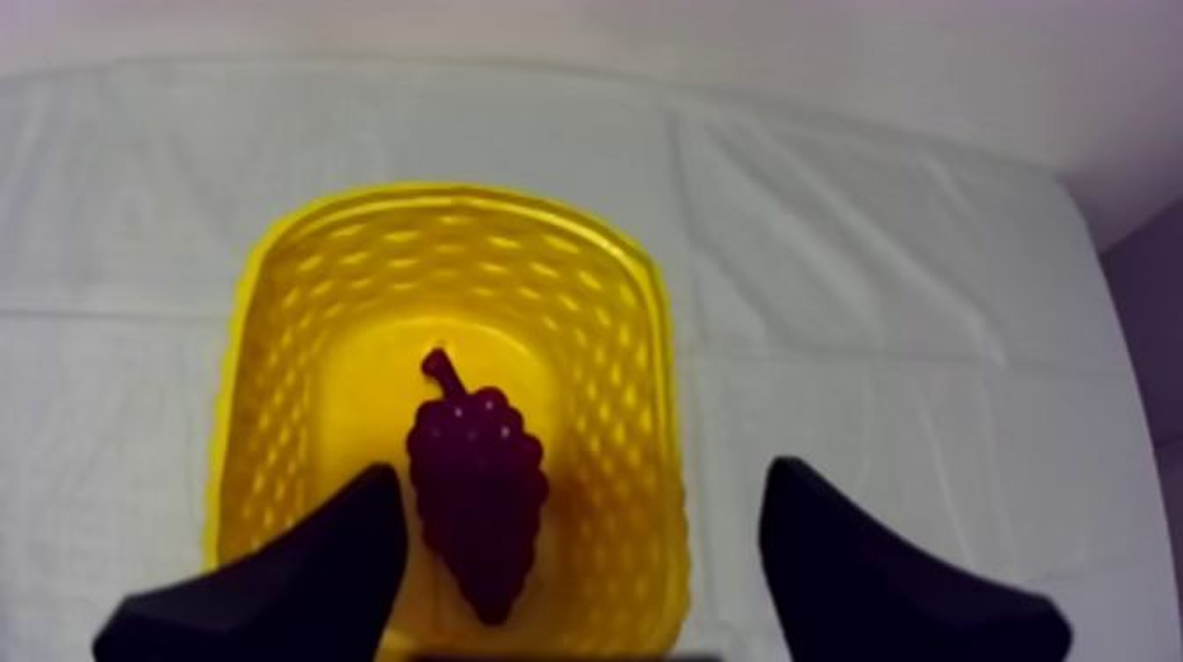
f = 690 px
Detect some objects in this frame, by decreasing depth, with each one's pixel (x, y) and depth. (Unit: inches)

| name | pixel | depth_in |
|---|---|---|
| yellow plastic basket | [340, 303] | 12.7 |
| purple toy grape bunch | [479, 481] | 12.0 |

